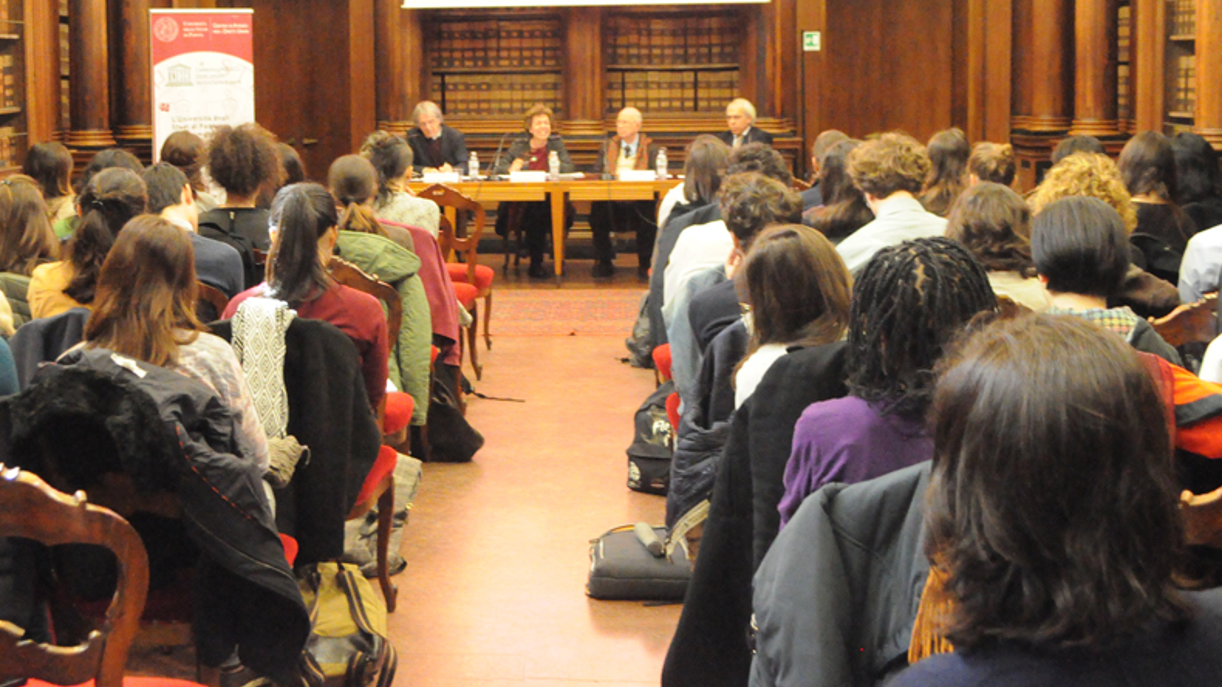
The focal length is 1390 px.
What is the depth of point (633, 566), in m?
3.77
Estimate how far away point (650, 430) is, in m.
4.70
